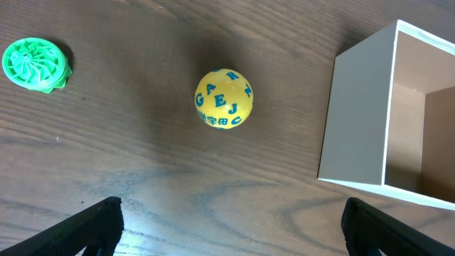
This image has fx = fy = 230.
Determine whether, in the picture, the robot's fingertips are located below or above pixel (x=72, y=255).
above
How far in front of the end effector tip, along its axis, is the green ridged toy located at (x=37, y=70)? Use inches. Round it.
6 in
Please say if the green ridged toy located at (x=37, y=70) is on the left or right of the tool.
left
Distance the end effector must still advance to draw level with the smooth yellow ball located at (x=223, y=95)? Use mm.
150 mm
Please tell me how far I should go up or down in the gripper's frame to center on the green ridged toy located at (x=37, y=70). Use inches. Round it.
1 in up
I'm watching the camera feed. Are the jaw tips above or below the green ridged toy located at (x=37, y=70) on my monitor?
below
